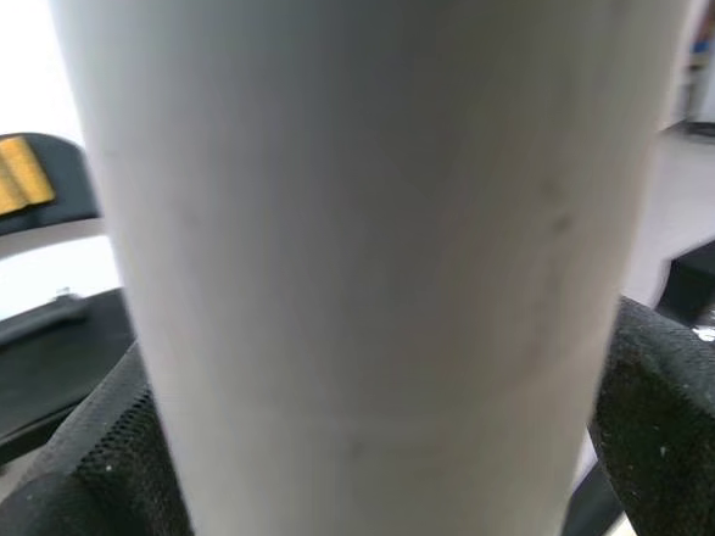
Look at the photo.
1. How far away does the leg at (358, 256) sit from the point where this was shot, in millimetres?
45 millimetres.
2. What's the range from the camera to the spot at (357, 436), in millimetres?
52 millimetres.
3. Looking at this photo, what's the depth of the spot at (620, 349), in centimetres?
Somewhere near 6.6 centimetres.
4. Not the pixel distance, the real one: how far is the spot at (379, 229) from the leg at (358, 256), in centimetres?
Roughly 0.3 centimetres.
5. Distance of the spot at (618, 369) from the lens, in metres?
I'd estimate 0.066 metres.
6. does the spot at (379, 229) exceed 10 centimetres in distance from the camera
no
